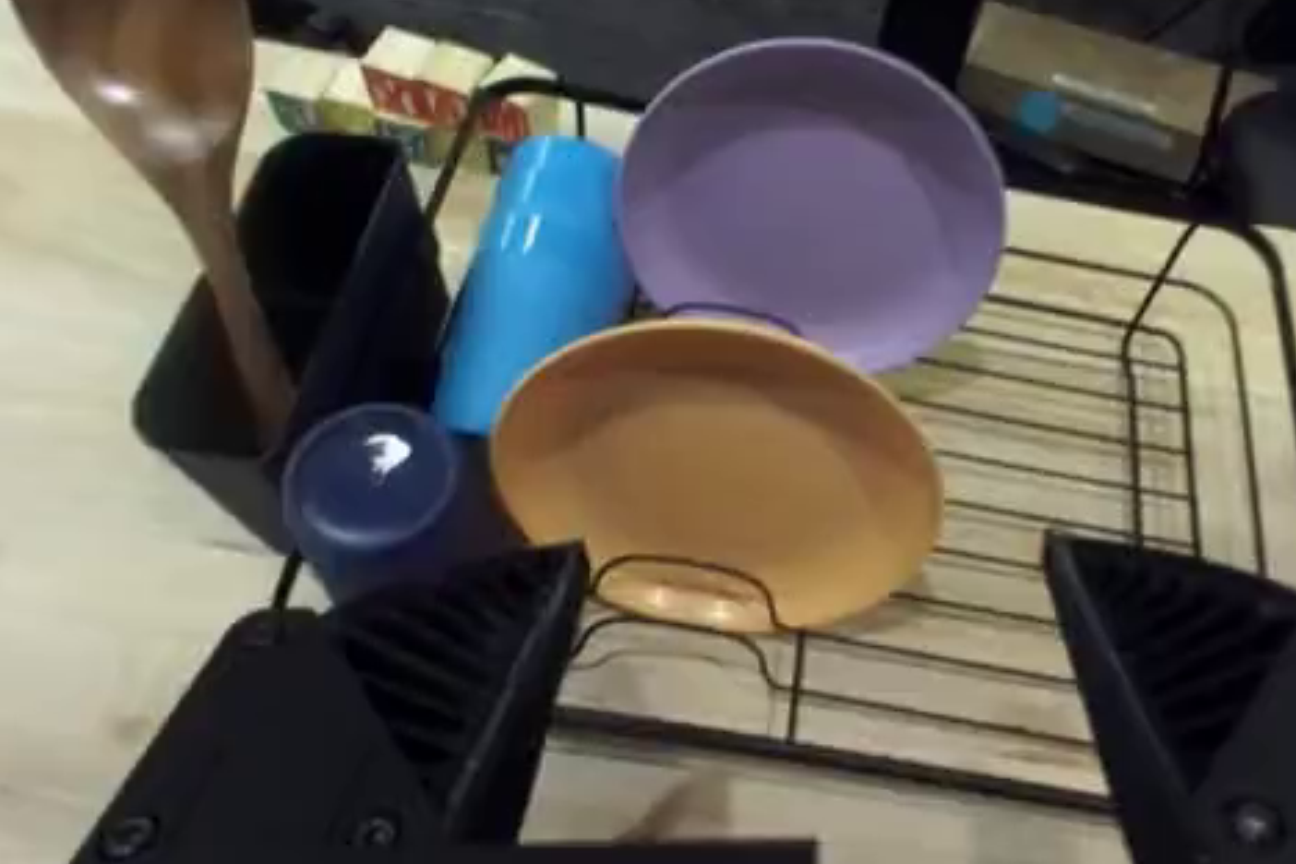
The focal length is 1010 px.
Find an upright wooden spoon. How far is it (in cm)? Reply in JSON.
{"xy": [178, 120], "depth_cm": 35.0}
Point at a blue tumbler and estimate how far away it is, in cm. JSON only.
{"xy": [535, 258], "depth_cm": 44.5}
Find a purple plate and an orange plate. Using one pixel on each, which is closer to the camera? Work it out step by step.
Purple plate: pixel (801, 186), depth ≈ 46.5 cm
Orange plate: pixel (713, 474), depth ≈ 41.1 cm
Depths: 41.1 < 46.5
Closer to the camera: orange plate
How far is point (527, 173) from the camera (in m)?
0.464
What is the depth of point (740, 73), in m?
0.416
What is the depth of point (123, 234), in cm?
52.7
